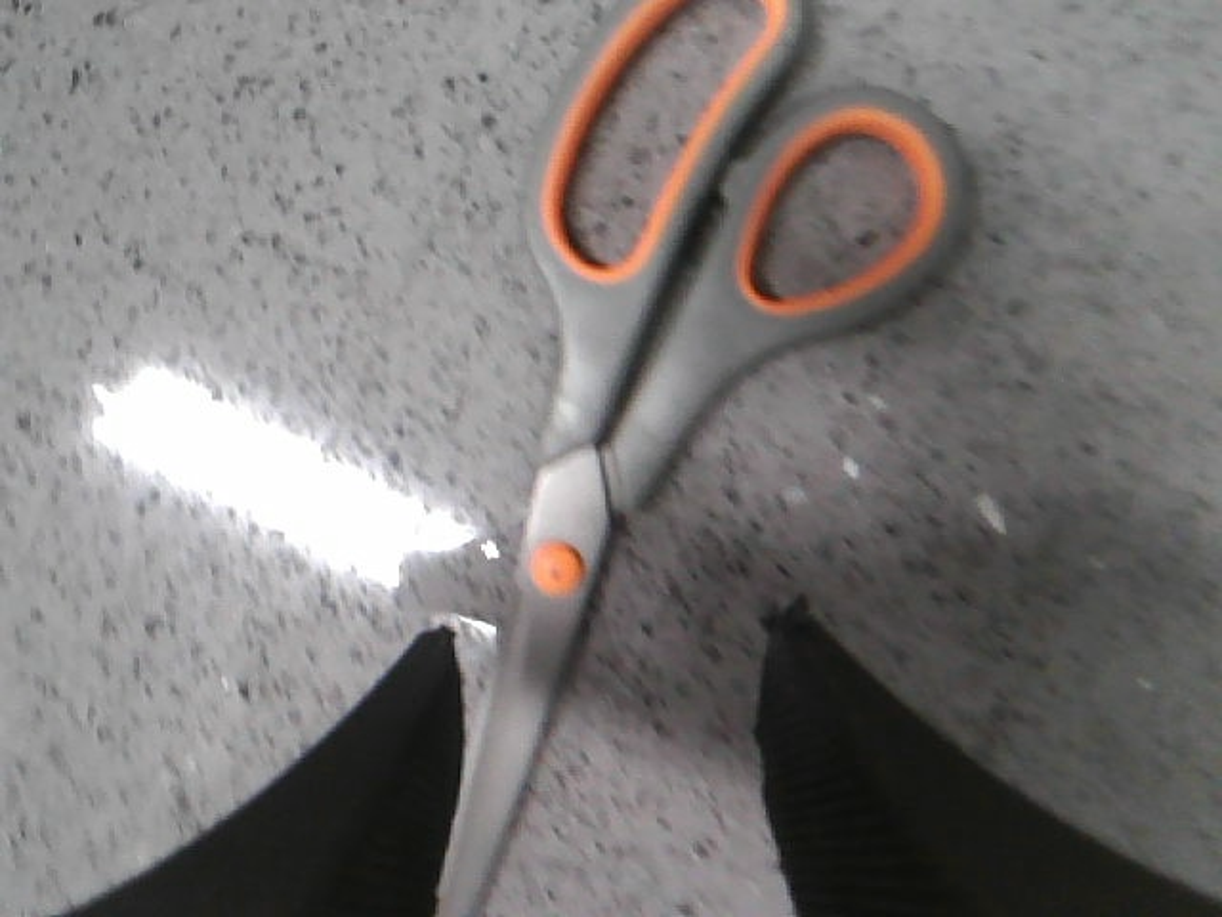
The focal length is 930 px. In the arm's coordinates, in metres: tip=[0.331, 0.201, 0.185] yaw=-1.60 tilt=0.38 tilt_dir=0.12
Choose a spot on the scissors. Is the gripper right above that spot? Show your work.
Scissors: pixel (652, 362)
Going straight down, the gripper lands at: (641, 602)
Error right in the picture ≈ 0.005 m
Error up in the picture ≈ 0.047 m
Picture right, in the arm's axes = (cos(yaw), sin(yaw)) = (cos(-1.60), sin(-1.60)) = (-0.029, -1.000)
Picture up, in the arm's axes = (-sin(yaw), cos(yaw)) = (1.000, -0.029)
Move = error right × picture right + error up × picture up = 0.005 × (-0.029, -1.000) + 0.047 × (1.000, -0.029) = (0.047, -0.006) m
Goal = tip + move = (0.331, 0.201) + (0.047, -0.006) = (0.378, 0.195) m
Distance to move = √(0.047² + (-0.006)²) = 0.047 m
Lined up (within 0.02 m)? 0.047 ≥ 0.02, so no
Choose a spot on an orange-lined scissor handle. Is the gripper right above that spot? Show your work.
Orange-lined scissor handle: pixel (558, 167)
Going straight down, the gripper lands at: (641, 602)
Error right in the picture ≈ -0.012 m
Error up in the picture ≈ 0.084 m
Picture right, in the arm's axes = (cos(yaw), sin(yaw)) = (cos(-1.60), sin(-1.60)) = (-0.029, -1.000)
Picture up, in the arm's axes = (-sin(yaw), cos(yaw)) = (1.000, -0.029)
Move = error right × picture right + error up × picture up = -0.012 × (-0.029, -1.000) + 0.084 × (1.000, -0.029) = (0.084, 0.010) m
Goal = tip + move = (0.331, 0.201) + (0.084, 0.010) = (0.415, 0.211) m
Distance to move = √(0.084² + 0.010²) = 0.085 m
Lined up (within 0.02 m)? 0.085 ≥ 0.02, so no
